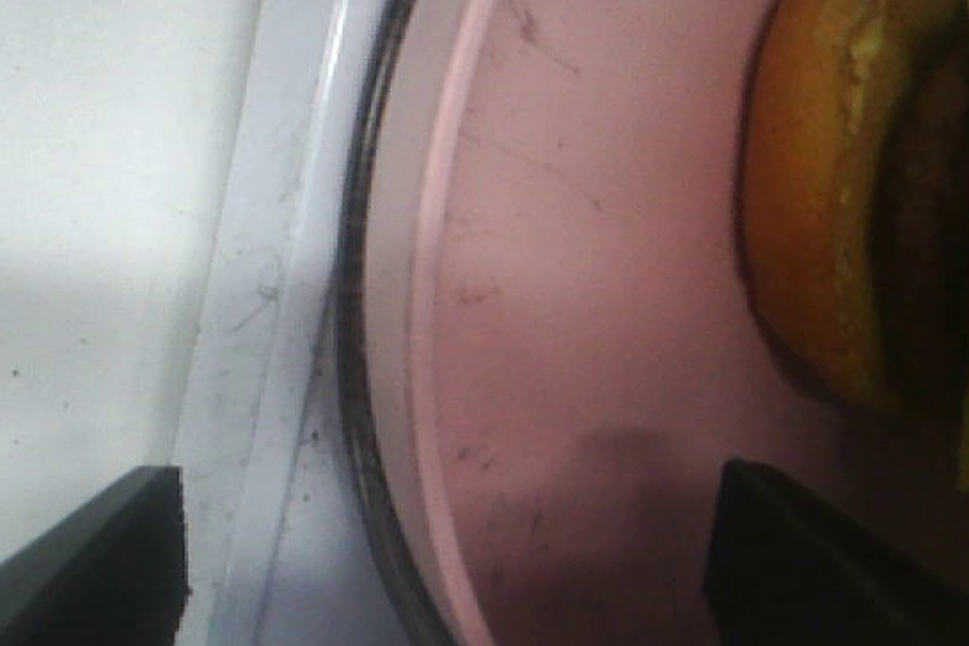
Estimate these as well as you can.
**Question:** If the burger located at (875,173) were removed, would the number of items to the right of the gripper, from the camera's view, go down?
**Answer:** yes

**Question:** Which way do you tap the white microwave sill located at (281,350), right or left in this view, to open the gap between it and the burger located at (875,173)?
**Answer:** left

